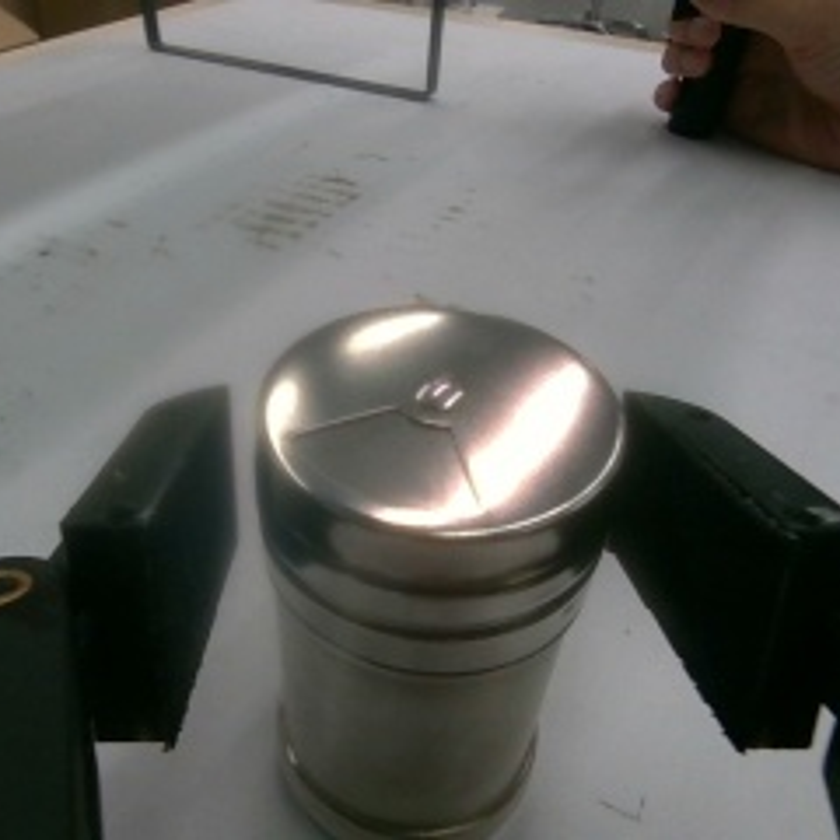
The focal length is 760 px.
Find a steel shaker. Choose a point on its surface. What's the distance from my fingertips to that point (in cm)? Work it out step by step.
Where the fingertips would meet: at (416, 472), depth ≈ 11.4 cm
Steel shaker: at (439, 421), depth ≈ 7.7 cm
Ahead = object depth - fingertip depth = 7.7 - 11.4 = -3.7 cm
Right of the fingertips ≈ -0.1 cm
Down from the fingertips ≈ -0.7 cm
Distance = √(ahead² + right² + down²) = √((-3.7)² + (-0.1)² + (-0.7)²) = 3.8 cm
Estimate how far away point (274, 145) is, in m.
0.362
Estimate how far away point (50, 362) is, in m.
0.221
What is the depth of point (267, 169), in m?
0.336
